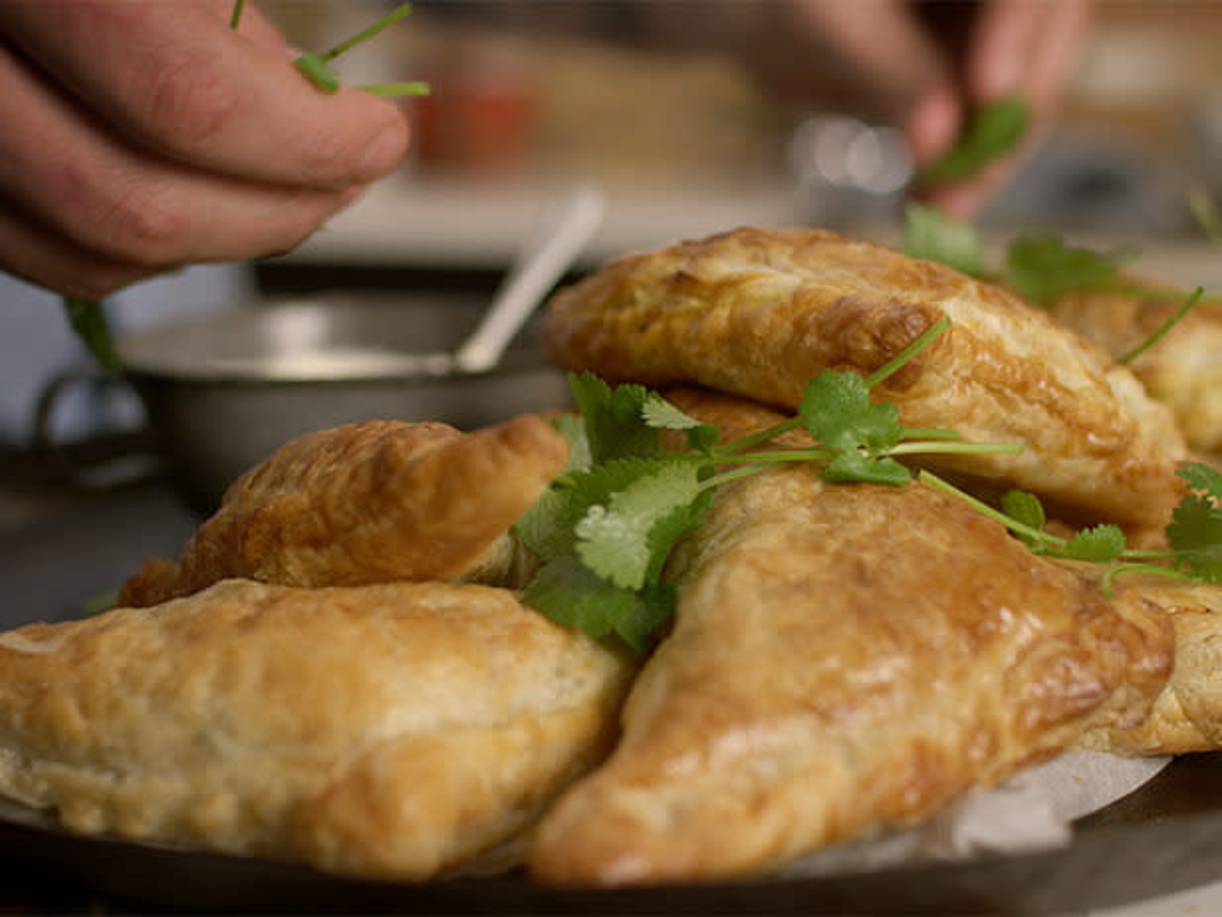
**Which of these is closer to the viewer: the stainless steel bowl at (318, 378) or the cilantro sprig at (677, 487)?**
Pretty sure it's the cilantro sprig.

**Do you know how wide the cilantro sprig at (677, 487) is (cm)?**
Looks like 3.8 cm.

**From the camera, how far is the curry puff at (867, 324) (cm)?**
Estimated at 34.1 cm.

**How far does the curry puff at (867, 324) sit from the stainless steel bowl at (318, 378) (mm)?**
The distance is about 190 mm.

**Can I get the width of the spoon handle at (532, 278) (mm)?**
The spoon handle at (532, 278): about 15 mm.

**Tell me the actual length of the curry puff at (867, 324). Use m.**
Around 0.118 m long.

